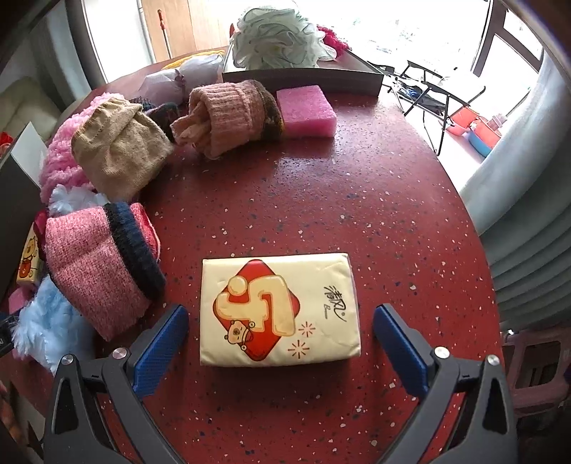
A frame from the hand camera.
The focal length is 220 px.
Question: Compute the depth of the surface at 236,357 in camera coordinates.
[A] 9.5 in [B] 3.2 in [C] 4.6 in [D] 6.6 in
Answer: [B]

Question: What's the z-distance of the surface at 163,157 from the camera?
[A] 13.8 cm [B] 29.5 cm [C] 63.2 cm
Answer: [A]

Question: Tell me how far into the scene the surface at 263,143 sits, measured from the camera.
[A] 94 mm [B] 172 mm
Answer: [B]

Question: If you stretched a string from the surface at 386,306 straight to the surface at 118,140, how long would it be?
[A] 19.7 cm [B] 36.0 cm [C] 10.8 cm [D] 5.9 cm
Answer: [A]

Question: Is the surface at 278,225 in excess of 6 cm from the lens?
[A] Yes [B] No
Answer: [A]

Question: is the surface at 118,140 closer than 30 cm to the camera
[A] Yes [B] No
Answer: [A]

